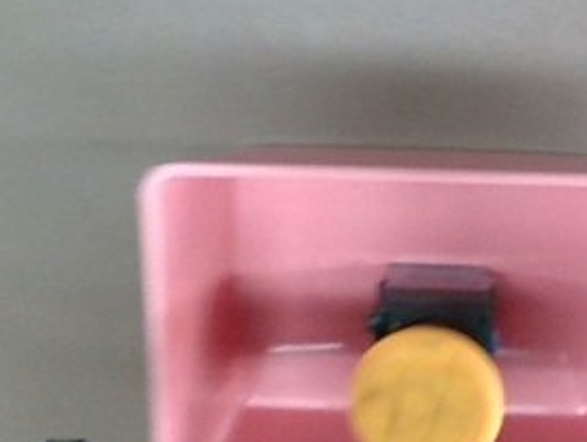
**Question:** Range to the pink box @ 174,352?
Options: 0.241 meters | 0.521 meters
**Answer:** 0.241 meters

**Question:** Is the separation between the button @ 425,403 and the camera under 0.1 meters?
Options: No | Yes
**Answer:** No

